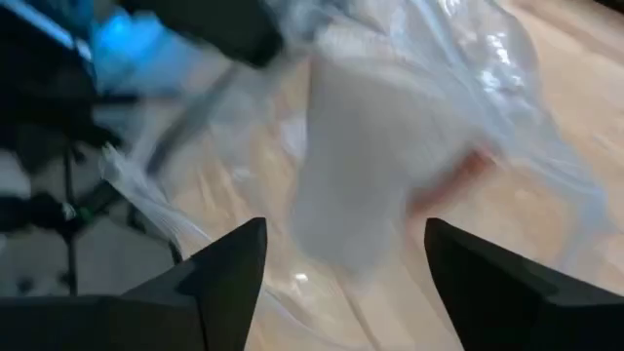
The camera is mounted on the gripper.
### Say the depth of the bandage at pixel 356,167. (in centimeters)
47.0 centimeters

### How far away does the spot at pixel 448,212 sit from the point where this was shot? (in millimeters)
399 millimeters

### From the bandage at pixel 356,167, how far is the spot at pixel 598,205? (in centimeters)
28.3 centimeters

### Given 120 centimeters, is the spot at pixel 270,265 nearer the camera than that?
yes

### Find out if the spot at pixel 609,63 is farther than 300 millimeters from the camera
yes

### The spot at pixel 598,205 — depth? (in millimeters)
337 millimeters

